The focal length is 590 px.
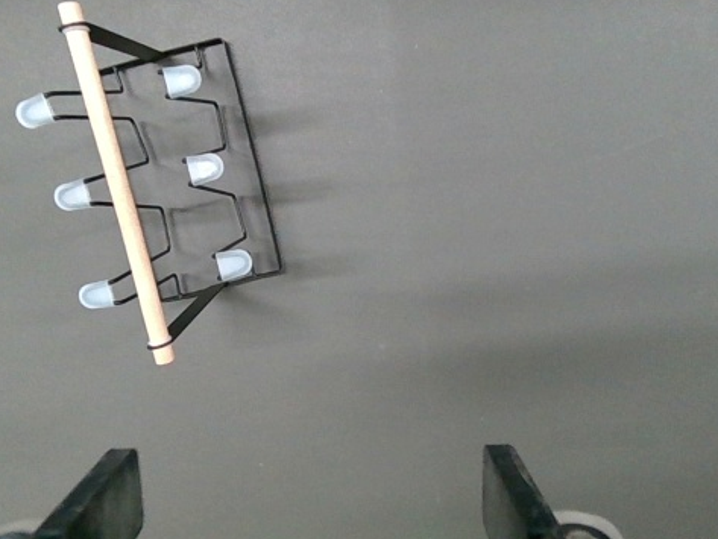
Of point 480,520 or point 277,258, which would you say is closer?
point 277,258

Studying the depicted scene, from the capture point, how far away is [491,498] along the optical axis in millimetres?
144

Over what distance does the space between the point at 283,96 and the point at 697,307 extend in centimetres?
46.0

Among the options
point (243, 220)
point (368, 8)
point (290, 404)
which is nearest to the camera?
point (368, 8)

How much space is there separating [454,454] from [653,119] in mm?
387

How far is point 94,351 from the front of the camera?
0.60 m

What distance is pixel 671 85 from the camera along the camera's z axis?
54.9cm

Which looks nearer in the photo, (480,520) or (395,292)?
(395,292)

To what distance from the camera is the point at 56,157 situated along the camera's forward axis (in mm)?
561

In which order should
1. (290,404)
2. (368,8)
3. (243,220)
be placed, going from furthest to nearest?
(290,404) → (243,220) → (368,8)

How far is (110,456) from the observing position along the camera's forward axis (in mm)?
143

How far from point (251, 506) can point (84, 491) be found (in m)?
0.55

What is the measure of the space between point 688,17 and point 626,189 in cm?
16.3

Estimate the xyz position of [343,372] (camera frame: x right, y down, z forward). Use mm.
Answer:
(-16, 106, 604)

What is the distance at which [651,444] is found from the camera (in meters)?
0.62

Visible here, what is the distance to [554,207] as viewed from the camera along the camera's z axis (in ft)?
1.87

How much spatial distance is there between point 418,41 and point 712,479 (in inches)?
21.54

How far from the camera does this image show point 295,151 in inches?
22.06

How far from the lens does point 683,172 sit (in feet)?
1.85

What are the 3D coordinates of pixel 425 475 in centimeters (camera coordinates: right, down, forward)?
(7.1, 21.9, 62.7)

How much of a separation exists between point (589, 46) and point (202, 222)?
40.1 centimetres

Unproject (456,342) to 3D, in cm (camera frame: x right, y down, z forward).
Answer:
(9.8, 7.4, 59.8)

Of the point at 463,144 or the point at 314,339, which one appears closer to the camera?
the point at 463,144
